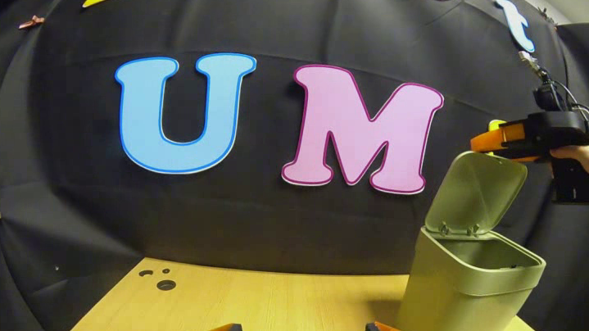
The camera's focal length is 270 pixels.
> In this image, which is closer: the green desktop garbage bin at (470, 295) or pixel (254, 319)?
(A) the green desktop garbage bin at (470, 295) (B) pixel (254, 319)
(A) the green desktop garbage bin at (470, 295)
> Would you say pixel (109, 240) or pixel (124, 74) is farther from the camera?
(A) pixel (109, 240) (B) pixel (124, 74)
(A) pixel (109, 240)
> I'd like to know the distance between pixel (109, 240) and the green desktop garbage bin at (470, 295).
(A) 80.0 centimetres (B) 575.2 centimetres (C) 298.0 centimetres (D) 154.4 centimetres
(A) 80.0 centimetres
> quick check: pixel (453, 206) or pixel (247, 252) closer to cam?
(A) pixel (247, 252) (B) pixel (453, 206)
(B) pixel (453, 206)
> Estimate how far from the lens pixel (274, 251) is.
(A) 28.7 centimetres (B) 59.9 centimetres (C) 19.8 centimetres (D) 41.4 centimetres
(B) 59.9 centimetres
